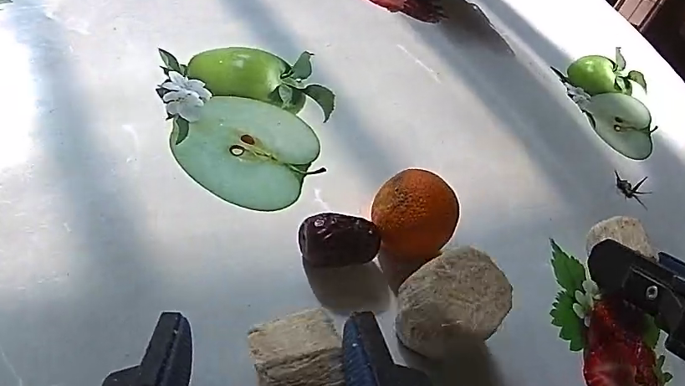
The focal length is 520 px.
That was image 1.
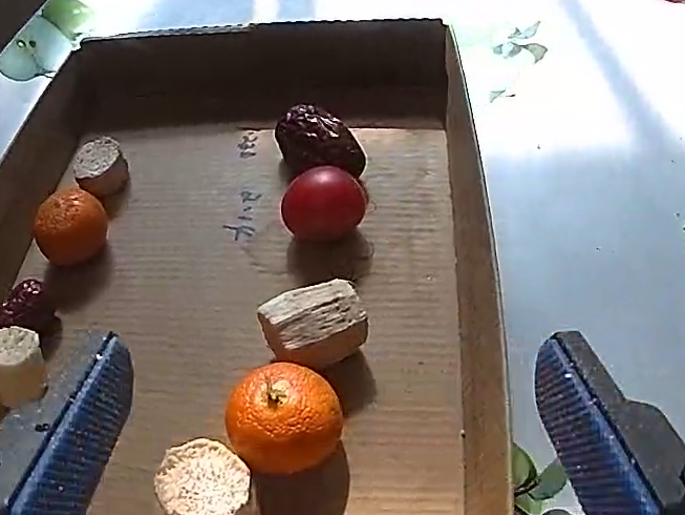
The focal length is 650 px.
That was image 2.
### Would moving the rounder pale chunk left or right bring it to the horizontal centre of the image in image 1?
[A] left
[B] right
[A] left

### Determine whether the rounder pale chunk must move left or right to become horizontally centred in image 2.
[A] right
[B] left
[A] right

